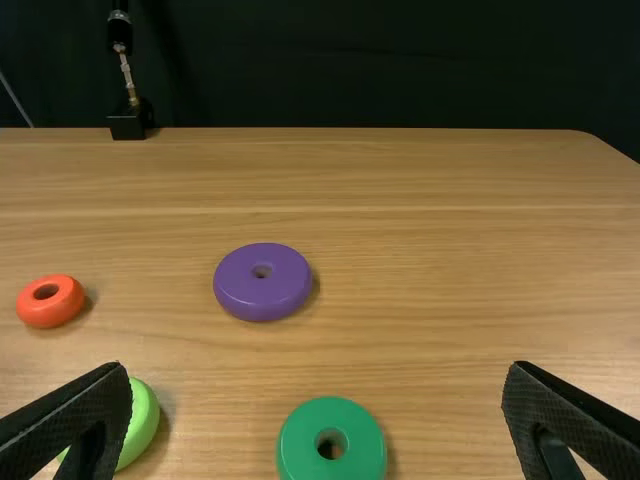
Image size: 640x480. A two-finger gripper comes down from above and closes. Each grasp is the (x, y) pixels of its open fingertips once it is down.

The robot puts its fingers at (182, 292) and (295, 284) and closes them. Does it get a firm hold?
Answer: No

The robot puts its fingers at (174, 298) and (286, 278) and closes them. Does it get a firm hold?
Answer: No

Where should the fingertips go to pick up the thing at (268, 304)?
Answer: [[207, 291], [318, 281]]

